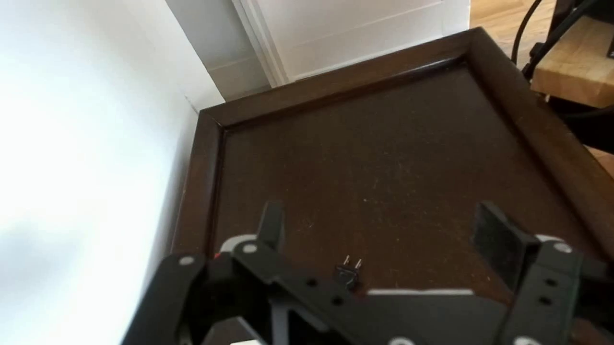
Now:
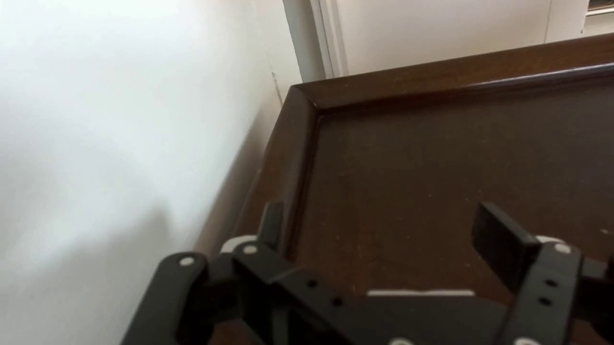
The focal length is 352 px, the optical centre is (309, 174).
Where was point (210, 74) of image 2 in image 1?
[138, 134]
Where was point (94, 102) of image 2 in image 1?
[79, 195]
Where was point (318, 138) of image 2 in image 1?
[225, 150]
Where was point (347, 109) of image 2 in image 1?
[243, 123]
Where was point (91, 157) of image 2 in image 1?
[87, 223]
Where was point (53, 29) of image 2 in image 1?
[50, 170]
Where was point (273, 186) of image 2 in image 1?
[195, 199]
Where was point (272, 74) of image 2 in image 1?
[185, 97]
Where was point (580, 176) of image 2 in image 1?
[365, 165]
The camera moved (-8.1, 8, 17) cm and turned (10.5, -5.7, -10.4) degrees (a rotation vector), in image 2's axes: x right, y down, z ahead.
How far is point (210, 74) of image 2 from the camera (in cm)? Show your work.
Same point in image 1: (138, 134)
Lens distortion: small
Corrected for the turn = (138, 134) rotated by (-10.5, 5.7, 10.4) degrees = (185, 173)
Shift in y = 173 - 74 = 99 px
Pixels from centre = 173 - 174 = -1 px
Depth = (focal length * move down - pixels from centre * move ahead) / shift = (352 * 8 - (-1) * 17) / 99 = (2816 - (-17)) / 99 = 2833 / 99 = 28.6 cm
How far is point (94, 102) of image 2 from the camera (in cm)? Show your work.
Same point in image 1: (79, 195)
Lens distortion: small
Corrected for the turn = (79, 195) rotated by (-10.5, 5.7, 10.4) degrees = (117, 220)
Shift in y = 220 - 102 = 118 px
Pixels from centre = 220 - 174 = 46 px
Depth = (focal length * move down - pixels from centre * move ahead) / shift = (352 * 8 - 46 * 17) / 118 = (2816 - 782) / 118 = 2034 / 118 = 17.2 cm
